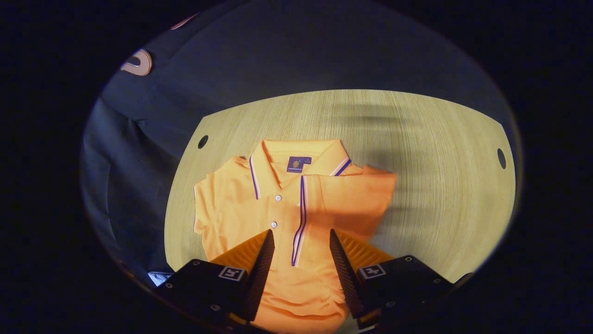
Taking 30 centimetres as the threshold, is the orange polo shirt at (296,204) beyond it from the camera? It may not be in the frame, in which case answer "N/A". -> No
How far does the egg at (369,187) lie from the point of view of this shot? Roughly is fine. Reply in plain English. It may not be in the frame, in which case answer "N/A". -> N/A
